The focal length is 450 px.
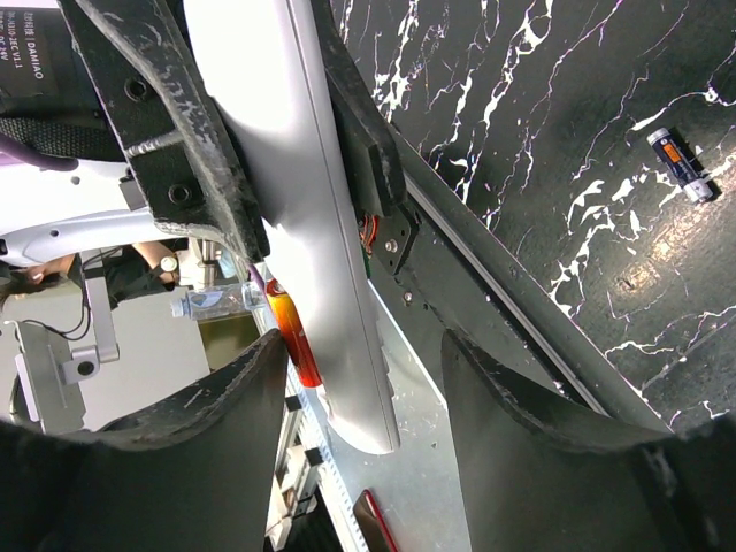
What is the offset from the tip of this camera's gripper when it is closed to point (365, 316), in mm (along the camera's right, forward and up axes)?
(0, -40, 11)

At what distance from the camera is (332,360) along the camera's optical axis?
0.119 meters

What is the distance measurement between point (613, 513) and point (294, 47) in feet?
0.264

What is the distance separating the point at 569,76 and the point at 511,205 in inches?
3.66

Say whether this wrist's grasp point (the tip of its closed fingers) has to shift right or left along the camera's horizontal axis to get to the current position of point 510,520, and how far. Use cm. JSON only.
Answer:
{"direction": "right", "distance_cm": 2.6}

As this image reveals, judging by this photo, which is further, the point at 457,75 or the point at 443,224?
the point at 443,224

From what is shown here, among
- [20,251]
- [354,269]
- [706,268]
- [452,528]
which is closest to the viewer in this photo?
[354,269]

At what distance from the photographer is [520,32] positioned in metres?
0.307

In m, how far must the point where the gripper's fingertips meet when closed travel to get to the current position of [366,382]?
0.028

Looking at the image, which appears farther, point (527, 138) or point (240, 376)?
point (527, 138)

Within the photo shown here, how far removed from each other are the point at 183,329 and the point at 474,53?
2387 millimetres

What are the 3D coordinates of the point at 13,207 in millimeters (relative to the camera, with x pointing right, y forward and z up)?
(-222, 275, 45)

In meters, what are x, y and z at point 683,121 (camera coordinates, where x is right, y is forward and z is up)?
(0.159, 0.228, 0.082)

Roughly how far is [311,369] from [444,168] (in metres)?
0.304

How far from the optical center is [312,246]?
0.095 metres

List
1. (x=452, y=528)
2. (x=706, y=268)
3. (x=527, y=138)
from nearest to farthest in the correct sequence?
1. (x=706, y=268)
2. (x=527, y=138)
3. (x=452, y=528)

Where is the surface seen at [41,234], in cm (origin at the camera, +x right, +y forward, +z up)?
(-26.2, 35.3, 3.7)

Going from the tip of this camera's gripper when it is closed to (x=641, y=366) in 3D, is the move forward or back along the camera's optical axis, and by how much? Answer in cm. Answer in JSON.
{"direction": "forward", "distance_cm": 11.6}

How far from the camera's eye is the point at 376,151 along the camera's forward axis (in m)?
0.079

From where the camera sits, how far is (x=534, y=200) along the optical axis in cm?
31.7

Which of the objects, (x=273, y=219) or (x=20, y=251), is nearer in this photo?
(x=273, y=219)

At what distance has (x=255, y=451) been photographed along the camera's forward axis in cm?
10.4

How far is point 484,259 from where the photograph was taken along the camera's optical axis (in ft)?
1.210

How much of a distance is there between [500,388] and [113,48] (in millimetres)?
132

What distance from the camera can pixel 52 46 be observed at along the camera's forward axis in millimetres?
179

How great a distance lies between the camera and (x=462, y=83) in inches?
14.21

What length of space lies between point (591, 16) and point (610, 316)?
18.0 cm
